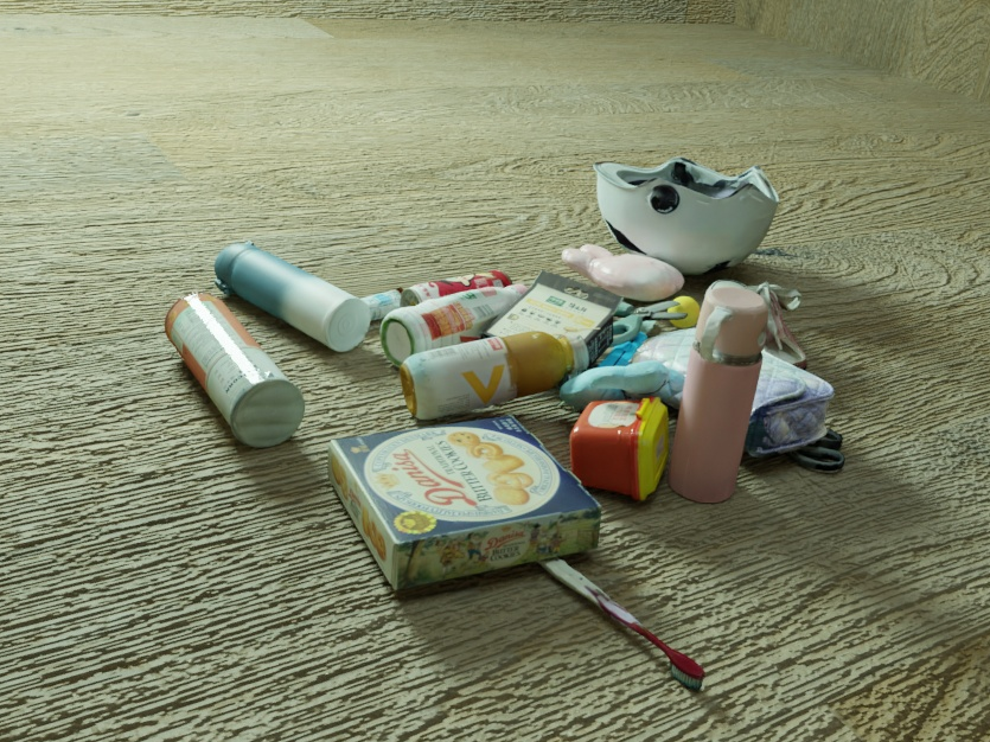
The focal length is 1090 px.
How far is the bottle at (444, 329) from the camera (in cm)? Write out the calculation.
Edge pixels: (381, 341), (527, 290)
True size parallel to the image plane ≈ 17.5 cm
Size in the image = √((527 - 381)² + (341 - 290)²) = 155 px
Depth = focal length · true size / size in the image = 1090 · 17.5 / 155 = 123.1 cm
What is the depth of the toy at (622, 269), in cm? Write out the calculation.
Edge pixels: (561, 258), (683, 284)
True size parallel to the image plane ≈ 16.6 cm
Size in the image = √((683 - 561)² + (284 - 258)²) = 125 px
Depth = focal length · true size / size in the image = 1090 · 16.6 / 125 = 144.8 cm
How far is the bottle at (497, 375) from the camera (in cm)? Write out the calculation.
Edge pixels: (402, 392), (574, 354)
True size parallel to the image plane ≈ 17.8 cm
Size in the image = √((574 - 402)² + (392 - 354)²) = 176 px
Depth = focal length · true size / size in the image = 1090 · 17.8 / 176 = 110.2 cm
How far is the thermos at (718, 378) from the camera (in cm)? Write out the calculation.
Edge pixels: (741, 285), (696, 502)
True size parallel to the image plane ≈ 20.1 cm
Size in the image = √((741 - 696)² + (502 - 285)²) = 222 px
Depth = focal length · true size / size in the image = 1090 · 20.1 / 222 = 98.7 cm
